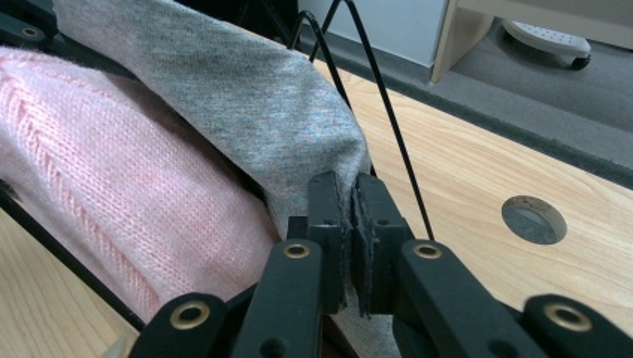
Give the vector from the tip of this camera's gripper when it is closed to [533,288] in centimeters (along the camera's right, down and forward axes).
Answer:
(15.1, 7.4, 12.4)

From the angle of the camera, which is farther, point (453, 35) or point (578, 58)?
point (578, 58)

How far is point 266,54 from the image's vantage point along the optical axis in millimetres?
87

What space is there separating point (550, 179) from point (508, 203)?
0.179 ft

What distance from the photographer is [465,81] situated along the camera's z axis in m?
1.39

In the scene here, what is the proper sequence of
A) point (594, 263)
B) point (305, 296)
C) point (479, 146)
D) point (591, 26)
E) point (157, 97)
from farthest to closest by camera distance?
point (591, 26), point (479, 146), point (594, 263), point (157, 97), point (305, 296)

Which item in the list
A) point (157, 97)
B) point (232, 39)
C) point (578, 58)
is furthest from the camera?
point (578, 58)

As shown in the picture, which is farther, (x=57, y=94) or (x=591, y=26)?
(x=591, y=26)

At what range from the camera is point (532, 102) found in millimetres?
1270

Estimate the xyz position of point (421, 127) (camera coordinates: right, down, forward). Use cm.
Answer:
(11.6, -5.6, 35.6)

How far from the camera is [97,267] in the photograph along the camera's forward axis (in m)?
0.10

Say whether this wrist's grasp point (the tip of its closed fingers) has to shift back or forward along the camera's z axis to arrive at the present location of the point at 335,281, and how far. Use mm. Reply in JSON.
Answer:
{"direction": "back", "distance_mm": 36}

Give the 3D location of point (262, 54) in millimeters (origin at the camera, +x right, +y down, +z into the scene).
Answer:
(-14, -33, 87)

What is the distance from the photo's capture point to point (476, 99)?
1.31 metres

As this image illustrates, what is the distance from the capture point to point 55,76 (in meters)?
0.09

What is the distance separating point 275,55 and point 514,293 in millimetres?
244

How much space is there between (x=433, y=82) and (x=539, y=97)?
41.1 centimetres

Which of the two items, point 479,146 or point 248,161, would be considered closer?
point 248,161

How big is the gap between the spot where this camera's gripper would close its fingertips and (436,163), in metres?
0.24

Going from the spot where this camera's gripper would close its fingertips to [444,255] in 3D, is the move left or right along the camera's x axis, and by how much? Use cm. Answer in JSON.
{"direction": "right", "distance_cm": 1.7}

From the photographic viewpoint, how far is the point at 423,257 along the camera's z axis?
0.07 m

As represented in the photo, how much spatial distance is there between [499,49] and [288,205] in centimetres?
179.4

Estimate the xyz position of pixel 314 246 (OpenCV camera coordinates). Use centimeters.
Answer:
(0.0, 1.5, 6.9)

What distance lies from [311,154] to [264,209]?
25 millimetres

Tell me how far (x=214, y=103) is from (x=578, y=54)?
176.3 cm

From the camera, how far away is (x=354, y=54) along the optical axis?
1.54m

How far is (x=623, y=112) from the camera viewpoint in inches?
47.26
